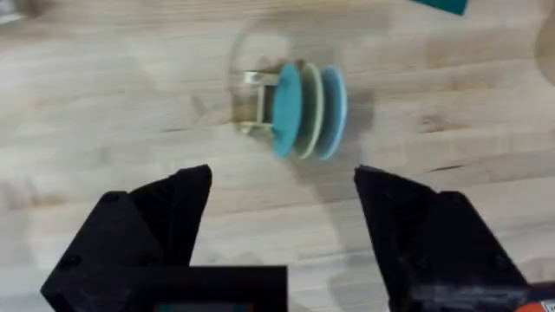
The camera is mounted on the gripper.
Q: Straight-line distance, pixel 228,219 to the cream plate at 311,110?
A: 22.4 cm
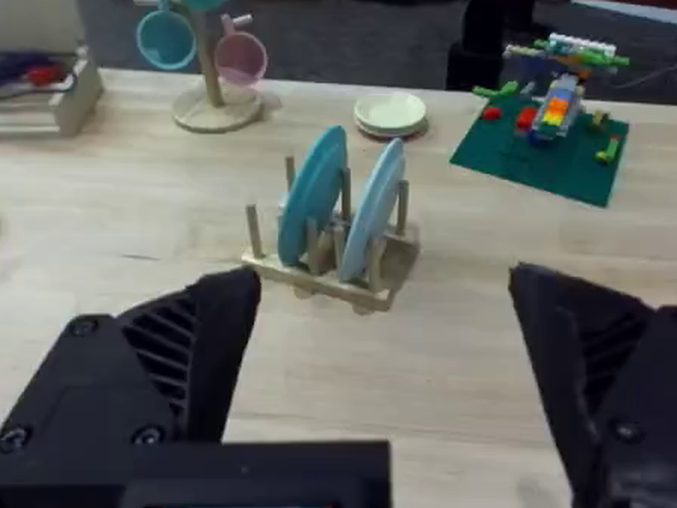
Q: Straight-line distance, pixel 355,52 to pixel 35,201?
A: 229.4 cm
